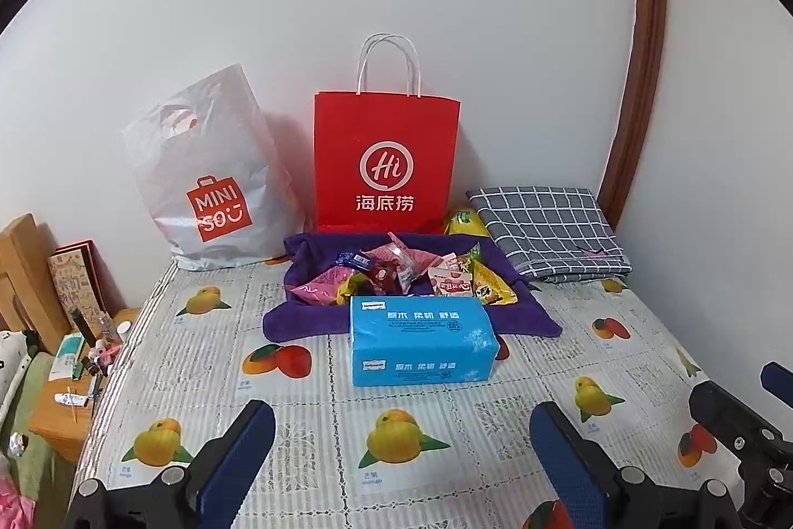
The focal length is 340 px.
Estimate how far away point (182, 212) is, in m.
0.442
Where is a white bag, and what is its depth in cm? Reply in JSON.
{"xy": [213, 181], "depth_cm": 41.8}
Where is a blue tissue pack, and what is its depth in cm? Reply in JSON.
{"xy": [406, 340], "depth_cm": 33.9}
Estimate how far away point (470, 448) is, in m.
0.307
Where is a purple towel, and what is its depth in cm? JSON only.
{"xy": [314, 250], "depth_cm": 54.2}
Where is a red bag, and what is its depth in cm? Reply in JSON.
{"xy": [381, 148], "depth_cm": 48.4}
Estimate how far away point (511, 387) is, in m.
0.374
